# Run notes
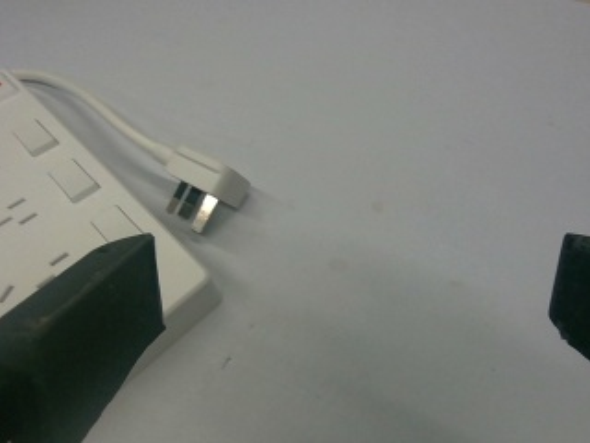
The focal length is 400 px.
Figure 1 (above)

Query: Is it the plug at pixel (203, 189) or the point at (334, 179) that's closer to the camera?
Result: The plug at pixel (203, 189)
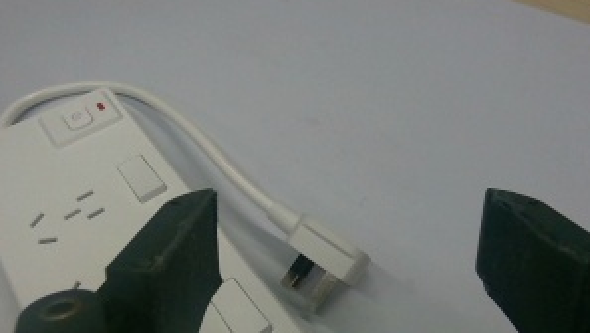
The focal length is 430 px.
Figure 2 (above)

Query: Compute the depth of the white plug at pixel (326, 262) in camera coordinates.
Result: ~185 millimetres
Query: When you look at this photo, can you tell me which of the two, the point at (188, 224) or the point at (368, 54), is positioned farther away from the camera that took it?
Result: The point at (368, 54)
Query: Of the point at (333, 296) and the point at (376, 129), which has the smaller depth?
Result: The point at (333, 296)
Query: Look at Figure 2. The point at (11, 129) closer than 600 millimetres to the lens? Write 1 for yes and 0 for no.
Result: 1
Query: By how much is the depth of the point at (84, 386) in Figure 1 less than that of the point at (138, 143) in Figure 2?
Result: 166 millimetres
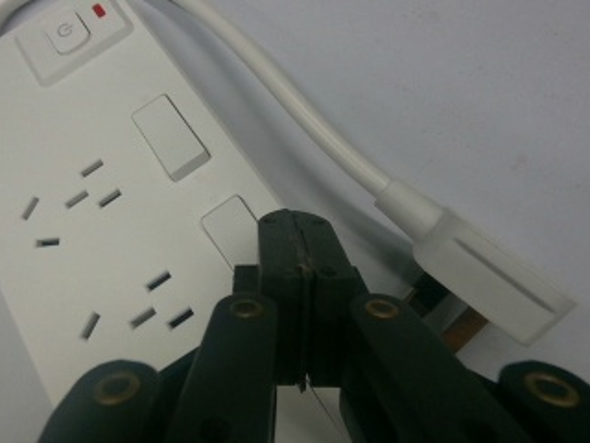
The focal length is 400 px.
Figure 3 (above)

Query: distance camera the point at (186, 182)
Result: ~120 millimetres
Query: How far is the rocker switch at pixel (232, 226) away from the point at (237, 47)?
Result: ~69 millimetres
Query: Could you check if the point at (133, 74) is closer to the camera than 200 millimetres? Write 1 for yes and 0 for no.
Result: 1
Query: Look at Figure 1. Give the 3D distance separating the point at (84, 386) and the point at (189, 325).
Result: ~119 millimetres
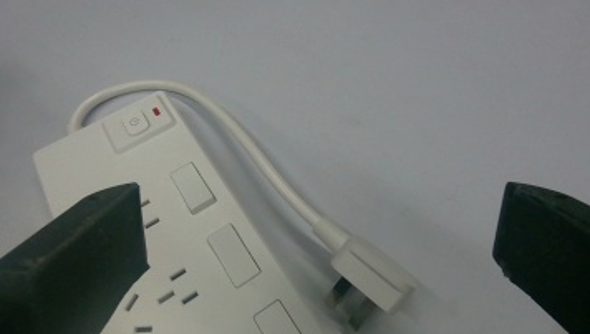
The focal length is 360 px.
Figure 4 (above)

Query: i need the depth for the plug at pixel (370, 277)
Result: ~155 millimetres
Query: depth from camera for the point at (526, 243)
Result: ~82 millimetres
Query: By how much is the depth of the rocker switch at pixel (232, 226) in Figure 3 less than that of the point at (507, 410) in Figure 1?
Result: 46 millimetres
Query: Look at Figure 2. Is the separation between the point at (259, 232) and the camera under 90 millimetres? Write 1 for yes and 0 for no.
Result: 0
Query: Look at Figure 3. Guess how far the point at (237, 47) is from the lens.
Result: ~141 millimetres
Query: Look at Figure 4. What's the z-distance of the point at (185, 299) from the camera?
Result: ~160 millimetres
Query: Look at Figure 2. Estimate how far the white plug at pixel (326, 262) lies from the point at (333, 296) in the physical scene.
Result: ~32 millimetres
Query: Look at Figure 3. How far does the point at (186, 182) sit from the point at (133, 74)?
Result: ~45 millimetres
